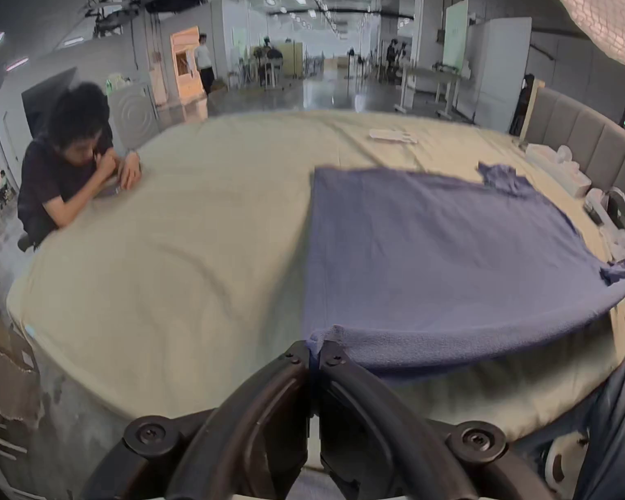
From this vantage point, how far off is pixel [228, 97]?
4.291 m
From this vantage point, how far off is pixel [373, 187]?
0.431 m
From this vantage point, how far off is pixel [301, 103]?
3.281 m
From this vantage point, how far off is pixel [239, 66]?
4.862 m
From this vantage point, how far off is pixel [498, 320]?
0.222 m
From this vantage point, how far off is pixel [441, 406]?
0.169 m
